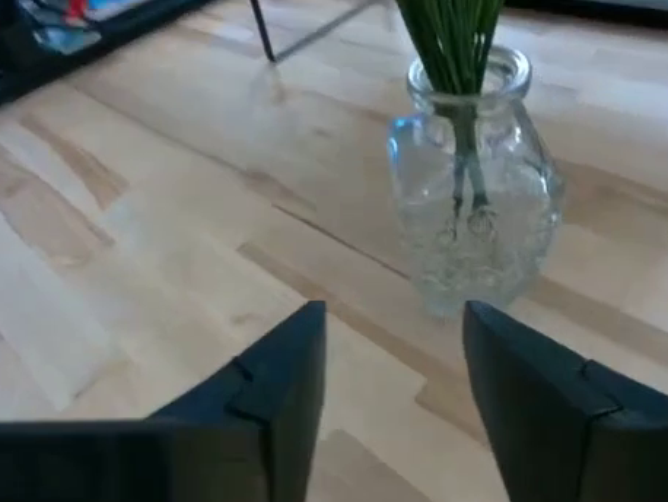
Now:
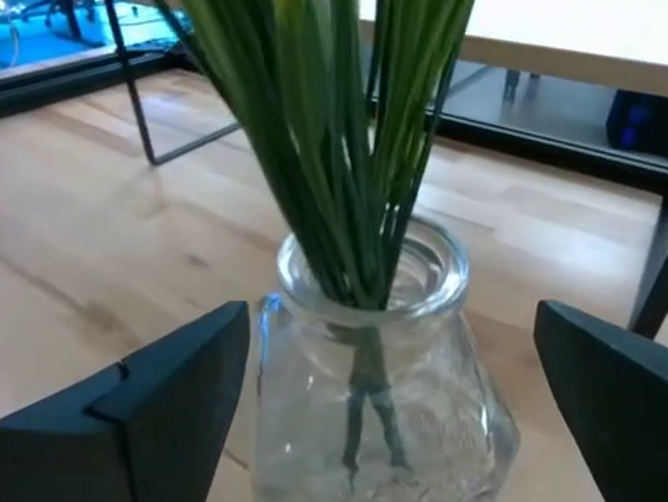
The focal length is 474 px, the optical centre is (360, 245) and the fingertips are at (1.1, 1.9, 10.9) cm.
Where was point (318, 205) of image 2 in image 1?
[435, 32]
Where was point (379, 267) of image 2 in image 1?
[472, 76]
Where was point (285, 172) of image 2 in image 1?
[412, 12]
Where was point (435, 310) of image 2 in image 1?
[508, 92]
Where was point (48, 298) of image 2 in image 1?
[218, 166]
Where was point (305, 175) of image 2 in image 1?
[426, 11]
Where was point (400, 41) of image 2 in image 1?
out of view
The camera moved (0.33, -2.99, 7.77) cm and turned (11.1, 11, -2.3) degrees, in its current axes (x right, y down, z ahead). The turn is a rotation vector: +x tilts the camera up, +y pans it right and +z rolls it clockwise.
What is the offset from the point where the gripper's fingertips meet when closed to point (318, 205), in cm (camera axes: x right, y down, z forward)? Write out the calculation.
Match in image 1: (435, 32)
Lens distortion: small
Without the rotation = (435, 32) rotated by (-11.1, -11, 2.3) degrees = (347, 138)
Disparity in y = 138 − 205 = -67 px
Pixels from centre = 138 − 245 = -107 px
Depth = (focal length × move down − pixels from centre × move ahead) / disparity = (474 × (-2.99) − (-107) × 7.77) / (-67) = (-1417.26 − (-831.39)) / (-67) = -585.87 / (-67) = 8.7 cm
Right of the camera = (x − centre x) × depth / focal length = (318 − 360) × 8.7 / 474 = -0.8 cm
Down from the camera = (y − centre y) × depth / focal length = (205 − 245) × 8.7 / 474 = -0.7 cm
Offset = (right, down, depth) − fingertips = (-0.8, -0.7, 8.7) − (1.1, 1.9, 10.9) = (-1.9, -2.6, -2.2) cm
Between the fingers? no
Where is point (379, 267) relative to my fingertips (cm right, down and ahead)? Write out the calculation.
Match in image 1: (472, 76)
Lens distortion: small
Without the rotation = (472, 76) rotated by (-11.1, -11, 2.3) degrees = (380, 180)
Disparity in y = 180 − 267 = -87 px
Pixels from centre = 180 − 245 = -65 px
Depth = (focal length × move down − pixels from centre × move ahead) / disparity = (474 × (-2.99) − (-65) × 7.77) / (-87) = (-1417.26 − (-505.05)) / (-87) = -912.21 / (-87) = 10.5 cm
Right of the camera = (x − centre x) × depth / focal length = (379 − 360) × 10.5 / 474 = 0.4 cm
Down from the camera = (y − centre y) × depth / focal length = (267 − 245) × 10.5 / 474 = 0.5 cm
Offset = (right, down, depth) − fingertips = (0.4, 0.5, 10.5) − (1.1, 1.9, 10.9) = (-0.7, -1.4, -0.4) cm
Between the fingers? maybe
